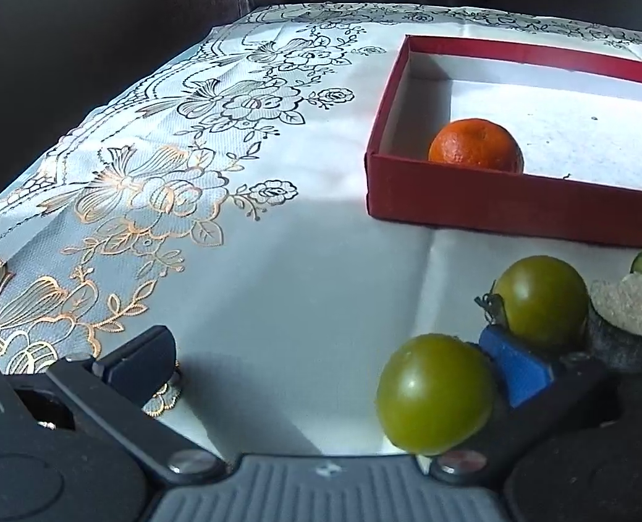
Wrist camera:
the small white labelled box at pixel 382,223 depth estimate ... Not found
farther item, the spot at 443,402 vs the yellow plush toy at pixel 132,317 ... Not in view
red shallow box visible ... True
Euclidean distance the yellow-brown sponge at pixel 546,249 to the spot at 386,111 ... Not visible
